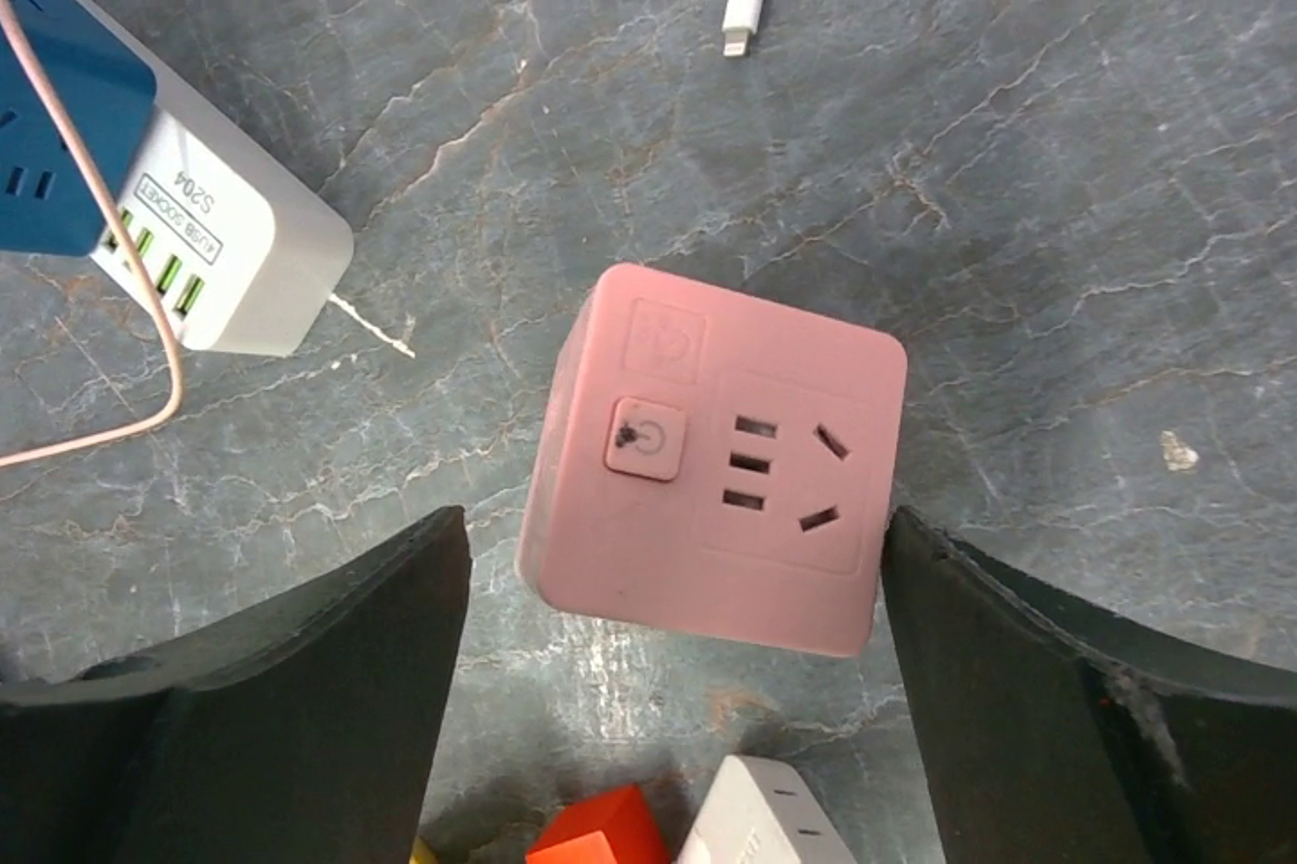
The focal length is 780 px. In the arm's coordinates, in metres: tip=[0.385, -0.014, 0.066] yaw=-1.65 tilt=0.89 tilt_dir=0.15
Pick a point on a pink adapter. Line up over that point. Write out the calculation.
Pink adapter: pixel (706, 520)
Going straight down, the gripper lands at: (675, 521)
Error right in the image ≈ 0.010 m
Error up in the image ≈ 0.003 m
Image right, in the arm's axes = (cos(yaw), sin(yaw)) = (cos(-1.65), sin(-1.65)) = (-0.079, -0.997)
Image up, in the arm's axes = (-sin(yaw), cos(yaw)) = (0.997, -0.079)
Move = error right * image right + error up * image up = 0.010 * (-0.079, -0.997) + 0.003 * (0.997, -0.079) = (0.002, -0.010) m
Target = tip + move = (0.385, -0.014) + (0.002, -0.010) = (0.387, -0.024) m
Distance to move = sqrt(0.002^2 + (-0.010)^2) = 0.010 m
Already lined up (within 0.02 m)? 0.010 < 0.02, so yes
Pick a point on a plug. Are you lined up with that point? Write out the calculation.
Plug: pixel (763, 823)
Going straight down, the gripper lands at: (675, 521)
Error right in the image ≈ 0.013 m
Error up in the image ≈ -0.072 m
Image right, in the arm's axes = (cos(yaw), sin(yaw)) = (cos(-1.65), sin(-1.65)) = (-0.079, -0.997)
Image up, in the arm's axes = (-sin(yaw), cos(yaw)) = (0.997, -0.079)
Move = error right * image right + error up * image up = 0.013 * (-0.079, -0.997) + (-0.072) * (0.997, -0.079) = (-0.073, -0.007) m
Target = tip + move = (0.385, -0.014) + (-0.073, -0.007) = (0.312, -0.021) m
Distance to move = sqrt((-0.073)^2 + (-0.007)^2) = 0.073 m
Lined up (within 0.02 m)? 0.073 >= 0.02, so no
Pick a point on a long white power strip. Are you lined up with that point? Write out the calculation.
Long white power strip: pixel (244, 242)
Going straight down, the gripper lands at: (675, 521)
Error right in the image ≈ -0.127 m
Error up in the image ≈ 0.066 m
Image right, in the arm's axes = (cos(yaw), sin(yaw)) = (cos(-1.65), sin(-1.65)) = (-0.079, -0.997)
Image up, in the arm's axes = (-sin(yaw), cos(yaw)) = (0.997, -0.079)
Move = error right * image right + error up * image up = -0.127 * (-0.079, -0.997) + 0.066 * (0.997, -0.079) = (0.076, 0.121) m
Target = tip + move = (0.385, -0.014) + (0.076, 0.121) = (0.461, 0.107) m
Distance to move = sqrt(0.076^2 + 0.121^2) = 0.143 m
Lined up (within 0.02 m)? 0.143 >= 0.02, so no
